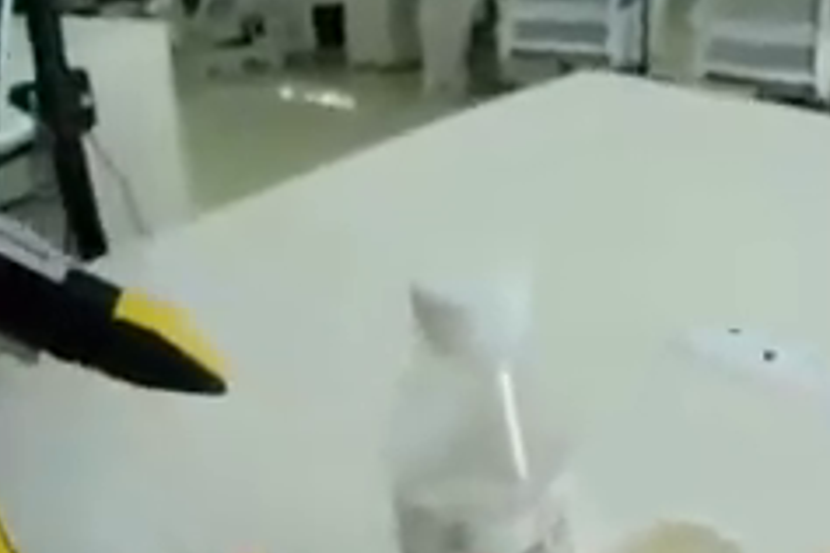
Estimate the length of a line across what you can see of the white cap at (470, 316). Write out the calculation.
Actual size: about 2.9 cm
Edge pixels: (415, 316), (527, 316)
Apparent size = 527 - 415 = 112 px
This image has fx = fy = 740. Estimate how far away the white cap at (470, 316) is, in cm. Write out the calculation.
Depth = focal length * actual size / apparent size = 740 * 2.9 / 112 = 19.2 cm
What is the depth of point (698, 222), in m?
0.639
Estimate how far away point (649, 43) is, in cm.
321.0
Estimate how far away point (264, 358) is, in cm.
45.6
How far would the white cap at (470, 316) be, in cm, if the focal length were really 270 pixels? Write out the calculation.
Depth = focal length * actual size / apparent size = 270 * 2.9 / 112 = 7.0 cm
